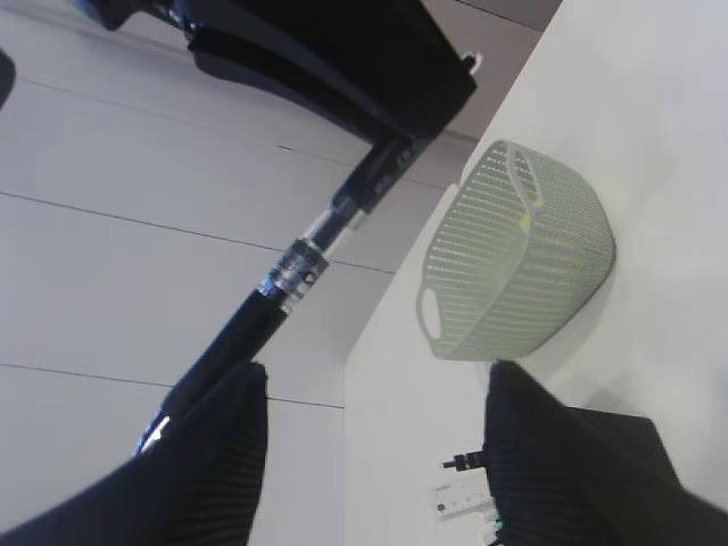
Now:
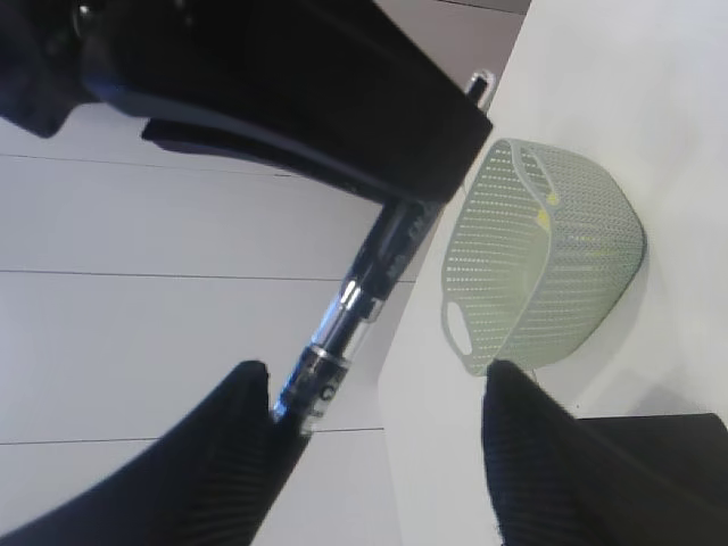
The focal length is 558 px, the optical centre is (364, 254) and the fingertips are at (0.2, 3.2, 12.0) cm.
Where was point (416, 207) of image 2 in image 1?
[406, 141]
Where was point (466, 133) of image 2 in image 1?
[456, 90]
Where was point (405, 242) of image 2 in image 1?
[393, 168]
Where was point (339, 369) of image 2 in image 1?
[322, 260]
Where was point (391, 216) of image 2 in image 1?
[382, 151]
